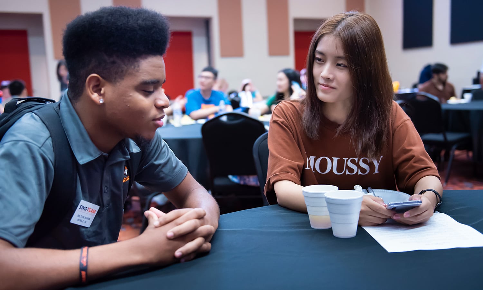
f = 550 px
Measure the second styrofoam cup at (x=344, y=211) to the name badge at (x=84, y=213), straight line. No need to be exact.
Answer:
roughly 19in
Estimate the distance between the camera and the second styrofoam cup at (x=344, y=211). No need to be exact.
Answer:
It's roughly 40in from the lens.
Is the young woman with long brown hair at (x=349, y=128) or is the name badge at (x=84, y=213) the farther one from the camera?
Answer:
My answer is the young woman with long brown hair.
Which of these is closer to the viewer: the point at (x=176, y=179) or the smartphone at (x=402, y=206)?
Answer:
Looks like the smartphone at (x=402, y=206).
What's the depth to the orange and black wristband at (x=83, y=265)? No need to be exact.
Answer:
It's 35in away.
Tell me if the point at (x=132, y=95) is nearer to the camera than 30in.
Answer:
no
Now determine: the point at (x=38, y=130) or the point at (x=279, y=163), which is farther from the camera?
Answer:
It's the point at (x=279, y=163).
